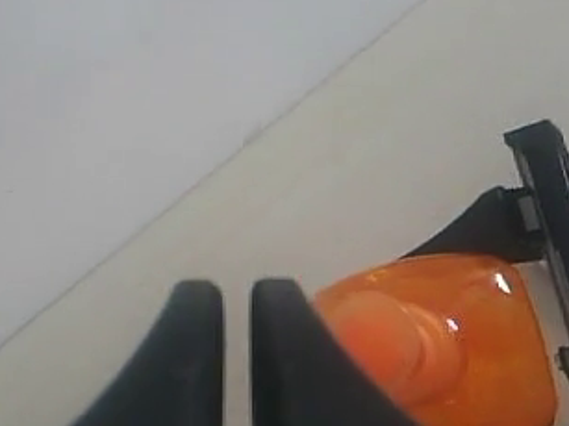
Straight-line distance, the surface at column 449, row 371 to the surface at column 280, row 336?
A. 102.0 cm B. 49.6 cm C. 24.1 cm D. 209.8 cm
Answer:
C
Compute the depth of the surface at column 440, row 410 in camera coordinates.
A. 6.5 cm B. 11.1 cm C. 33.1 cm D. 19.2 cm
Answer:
C
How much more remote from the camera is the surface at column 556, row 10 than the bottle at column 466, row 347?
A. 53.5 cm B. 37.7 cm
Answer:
B
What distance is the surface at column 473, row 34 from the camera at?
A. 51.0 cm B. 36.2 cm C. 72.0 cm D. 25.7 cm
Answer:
C
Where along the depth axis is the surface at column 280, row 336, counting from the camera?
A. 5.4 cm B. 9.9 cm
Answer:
B
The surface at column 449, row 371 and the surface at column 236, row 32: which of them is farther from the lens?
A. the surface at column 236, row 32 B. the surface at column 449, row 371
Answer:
A
